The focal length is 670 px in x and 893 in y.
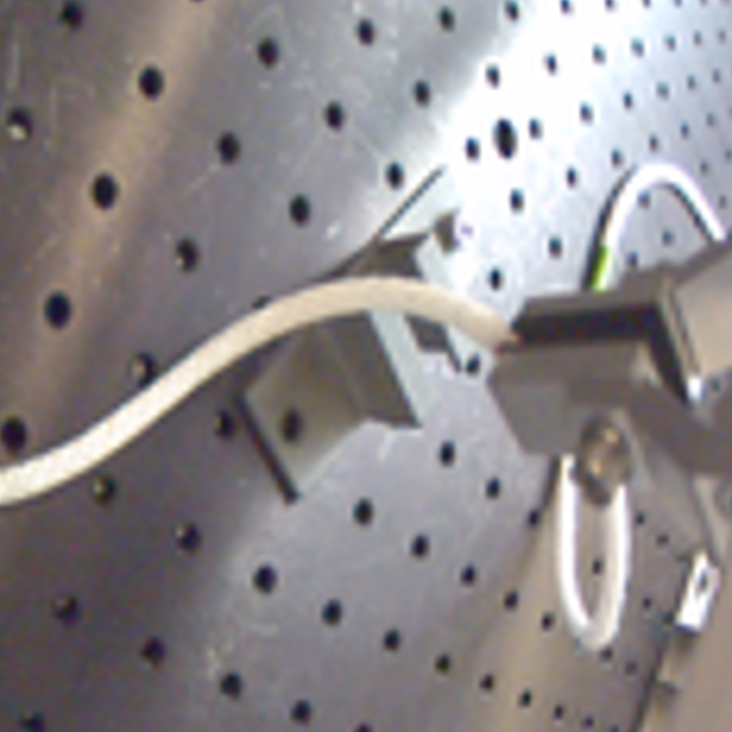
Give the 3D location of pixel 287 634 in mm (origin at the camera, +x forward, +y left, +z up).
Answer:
(179, 22, -56)

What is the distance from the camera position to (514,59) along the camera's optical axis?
0.226 metres

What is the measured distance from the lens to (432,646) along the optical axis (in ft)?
0.688

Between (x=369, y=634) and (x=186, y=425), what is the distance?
0.075 m

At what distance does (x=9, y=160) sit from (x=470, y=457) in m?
0.154

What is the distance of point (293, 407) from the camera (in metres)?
0.175

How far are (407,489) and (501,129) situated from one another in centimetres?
10.4

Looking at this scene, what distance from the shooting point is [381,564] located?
19.7 cm

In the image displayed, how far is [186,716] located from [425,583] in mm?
83

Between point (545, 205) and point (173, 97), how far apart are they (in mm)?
140

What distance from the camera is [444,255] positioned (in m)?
0.205

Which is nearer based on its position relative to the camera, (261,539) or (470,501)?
(261,539)

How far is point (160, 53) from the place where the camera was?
15.4 centimetres

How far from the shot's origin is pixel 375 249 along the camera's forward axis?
0.189m

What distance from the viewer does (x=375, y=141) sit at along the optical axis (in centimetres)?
19.2

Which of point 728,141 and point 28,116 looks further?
point 728,141

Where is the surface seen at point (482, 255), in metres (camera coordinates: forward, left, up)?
(0.217, -0.039, 0.028)

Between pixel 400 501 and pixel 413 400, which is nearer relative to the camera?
pixel 413 400

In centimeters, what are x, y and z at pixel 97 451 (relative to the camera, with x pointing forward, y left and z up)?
(14.0, 6.0, -1.4)

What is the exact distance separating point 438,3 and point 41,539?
169 millimetres

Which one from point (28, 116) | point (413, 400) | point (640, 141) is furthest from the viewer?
point (640, 141)

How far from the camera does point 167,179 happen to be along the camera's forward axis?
15.7 centimetres

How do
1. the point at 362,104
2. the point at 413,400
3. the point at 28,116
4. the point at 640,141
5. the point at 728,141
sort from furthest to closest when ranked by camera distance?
1. the point at 728,141
2. the point at 640,141
3. the point at 362,104
4. the point at 413,400
5. the point at 28,116
